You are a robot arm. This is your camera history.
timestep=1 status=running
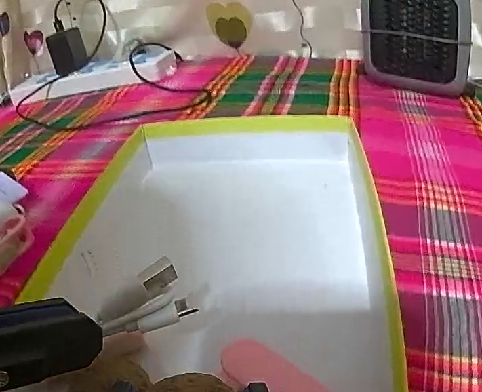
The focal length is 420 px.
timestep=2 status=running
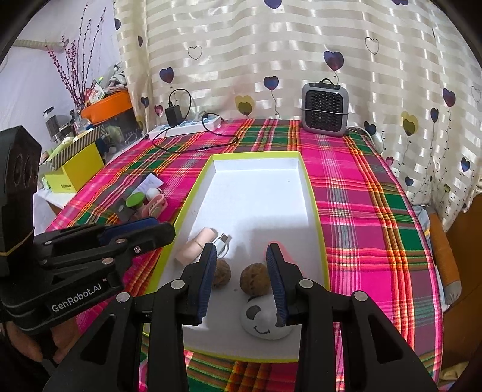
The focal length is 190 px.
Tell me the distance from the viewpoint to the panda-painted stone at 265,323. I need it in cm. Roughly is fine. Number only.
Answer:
12
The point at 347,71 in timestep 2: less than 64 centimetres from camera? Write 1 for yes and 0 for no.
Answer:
1
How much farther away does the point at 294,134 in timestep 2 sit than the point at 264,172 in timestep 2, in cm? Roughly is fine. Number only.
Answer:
13
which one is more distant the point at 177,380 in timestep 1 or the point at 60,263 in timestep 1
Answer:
point at 60,263 in timestep 1
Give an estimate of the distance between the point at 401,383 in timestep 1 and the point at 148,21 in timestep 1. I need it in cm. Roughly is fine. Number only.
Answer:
59
